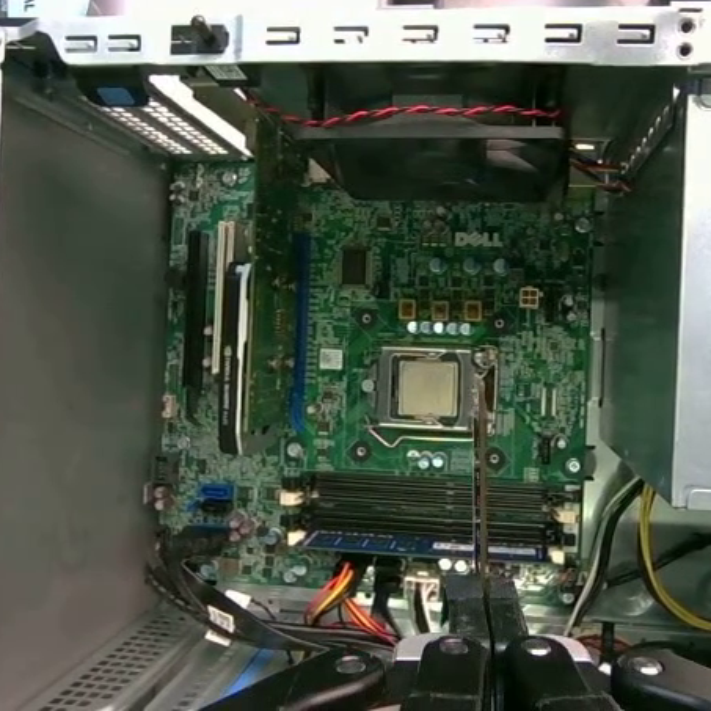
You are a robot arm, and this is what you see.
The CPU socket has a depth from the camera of 0.34 meters.
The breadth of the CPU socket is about 0.05 meters.
